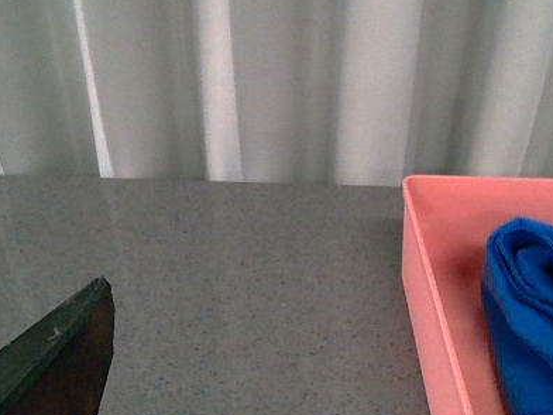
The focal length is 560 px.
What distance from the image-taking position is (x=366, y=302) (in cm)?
52.3

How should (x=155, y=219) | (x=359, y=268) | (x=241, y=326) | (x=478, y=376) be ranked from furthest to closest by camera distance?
(x=155, y=219) → (x=359, y=268) → (x=241, y=326) → (x=478, y=376)

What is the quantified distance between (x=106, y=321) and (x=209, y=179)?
63.7 centimetres

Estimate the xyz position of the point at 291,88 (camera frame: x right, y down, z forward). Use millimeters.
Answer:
(18, -141, 657)

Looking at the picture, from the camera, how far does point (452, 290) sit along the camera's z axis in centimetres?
53.8

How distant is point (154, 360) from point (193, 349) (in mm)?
33

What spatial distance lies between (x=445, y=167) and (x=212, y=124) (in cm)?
30.1

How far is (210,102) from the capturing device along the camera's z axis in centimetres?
66.1

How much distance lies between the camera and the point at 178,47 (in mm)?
650

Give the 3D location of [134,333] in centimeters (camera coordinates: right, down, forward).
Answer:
(-12.3, 10.9, 49.9)

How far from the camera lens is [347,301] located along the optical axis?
52.6cm

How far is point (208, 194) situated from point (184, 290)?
177mm

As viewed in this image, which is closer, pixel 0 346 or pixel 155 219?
pixel 0 346

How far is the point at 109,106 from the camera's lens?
0.662 m

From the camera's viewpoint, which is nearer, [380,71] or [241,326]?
[241,326]

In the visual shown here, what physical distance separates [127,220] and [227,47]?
227 mm

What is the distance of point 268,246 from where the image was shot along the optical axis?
601mm

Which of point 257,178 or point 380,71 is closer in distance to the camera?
point 380,71

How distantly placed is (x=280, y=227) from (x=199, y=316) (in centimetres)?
15.5

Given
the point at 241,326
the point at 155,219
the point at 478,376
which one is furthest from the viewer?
the point at 155,219

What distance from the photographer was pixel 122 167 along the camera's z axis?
2.343 ft

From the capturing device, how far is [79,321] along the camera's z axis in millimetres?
89

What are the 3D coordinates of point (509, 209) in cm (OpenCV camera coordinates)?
(22.2, 0.2, 52.8)
